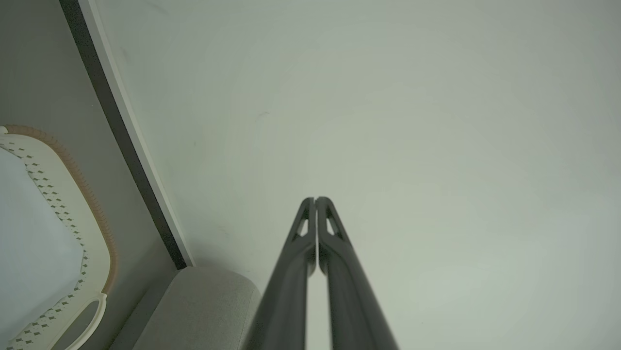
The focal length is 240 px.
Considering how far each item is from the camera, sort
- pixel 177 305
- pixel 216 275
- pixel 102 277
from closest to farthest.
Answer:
1. pixel 102 277
2. pixel 177 305
3. pixel 216 275

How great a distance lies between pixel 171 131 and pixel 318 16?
0.419 m

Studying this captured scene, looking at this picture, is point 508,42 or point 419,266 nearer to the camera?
point 508,42

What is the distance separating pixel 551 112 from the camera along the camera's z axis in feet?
1.647

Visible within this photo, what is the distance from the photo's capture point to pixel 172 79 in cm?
50.4

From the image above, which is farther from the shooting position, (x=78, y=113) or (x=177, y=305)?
(x=177, y=305)

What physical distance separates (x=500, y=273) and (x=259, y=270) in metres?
0.815

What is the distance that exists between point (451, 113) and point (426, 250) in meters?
0.431

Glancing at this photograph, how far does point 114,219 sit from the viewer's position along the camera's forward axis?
0.574m

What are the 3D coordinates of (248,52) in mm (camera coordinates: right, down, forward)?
(-127, -270, 475)

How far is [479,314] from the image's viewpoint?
2.957ft

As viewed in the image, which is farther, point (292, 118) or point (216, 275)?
point (216, 275)

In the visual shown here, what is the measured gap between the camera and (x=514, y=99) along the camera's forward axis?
0.498m

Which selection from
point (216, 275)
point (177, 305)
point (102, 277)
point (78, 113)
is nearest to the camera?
point (102, 277)

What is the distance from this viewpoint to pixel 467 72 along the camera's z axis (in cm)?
47.8

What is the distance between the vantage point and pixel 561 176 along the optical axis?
22.69 inches

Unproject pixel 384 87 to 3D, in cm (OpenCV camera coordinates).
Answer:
(15.6, -21.1, 50.3)

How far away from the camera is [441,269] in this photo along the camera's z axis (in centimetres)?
78.4

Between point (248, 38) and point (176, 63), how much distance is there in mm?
165

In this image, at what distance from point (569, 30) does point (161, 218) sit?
3.507 ft

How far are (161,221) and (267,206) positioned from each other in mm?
334

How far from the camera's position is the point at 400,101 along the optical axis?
1.700ft

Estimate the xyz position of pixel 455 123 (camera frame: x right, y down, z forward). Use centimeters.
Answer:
(33.0, -14.3, 53.4)
